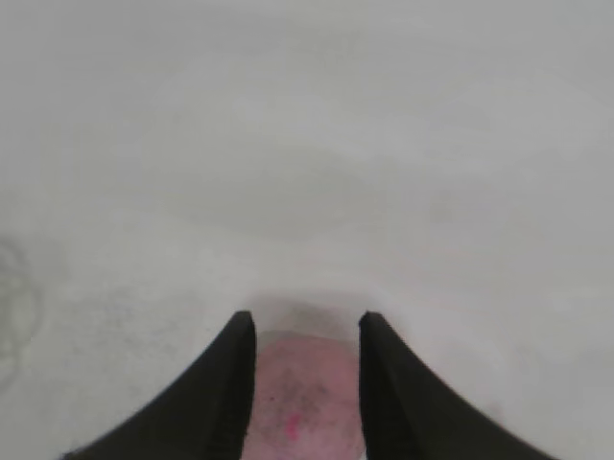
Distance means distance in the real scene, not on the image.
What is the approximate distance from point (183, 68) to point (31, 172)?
4.04 inches

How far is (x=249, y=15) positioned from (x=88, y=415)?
0.237 m

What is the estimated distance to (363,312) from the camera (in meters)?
0.244

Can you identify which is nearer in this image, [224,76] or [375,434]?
[375,434]

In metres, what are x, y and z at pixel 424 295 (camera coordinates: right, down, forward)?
(0.057, 0.038, 0.245)

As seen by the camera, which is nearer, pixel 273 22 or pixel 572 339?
pixel 572 339

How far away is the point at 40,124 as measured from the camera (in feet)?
0.928

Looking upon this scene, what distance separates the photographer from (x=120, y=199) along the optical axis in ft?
0.878

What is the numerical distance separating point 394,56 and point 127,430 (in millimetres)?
260

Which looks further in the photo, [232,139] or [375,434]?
[232,139]

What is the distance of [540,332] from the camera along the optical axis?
0.238 metres

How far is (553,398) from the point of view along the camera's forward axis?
0.231 meters

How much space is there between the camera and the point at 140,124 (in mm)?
280

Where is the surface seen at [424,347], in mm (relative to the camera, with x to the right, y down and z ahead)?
(55, 62, 239)

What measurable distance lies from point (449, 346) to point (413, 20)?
0.618 ft

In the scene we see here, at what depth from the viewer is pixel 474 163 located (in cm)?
26.4

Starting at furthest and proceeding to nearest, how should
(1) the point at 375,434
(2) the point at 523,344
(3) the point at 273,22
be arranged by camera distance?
(3) the point at 273,22, (2) the point at 523,344, (1) the point at 375,434

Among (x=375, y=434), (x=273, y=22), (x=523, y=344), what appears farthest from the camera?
(x=273, y=22)

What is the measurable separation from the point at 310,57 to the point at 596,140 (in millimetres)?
163

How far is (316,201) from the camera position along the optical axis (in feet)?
0.857

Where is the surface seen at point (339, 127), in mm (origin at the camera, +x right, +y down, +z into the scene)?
(16, -51, 273)

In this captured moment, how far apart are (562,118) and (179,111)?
212 mm

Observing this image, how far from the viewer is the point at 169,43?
0.296 m
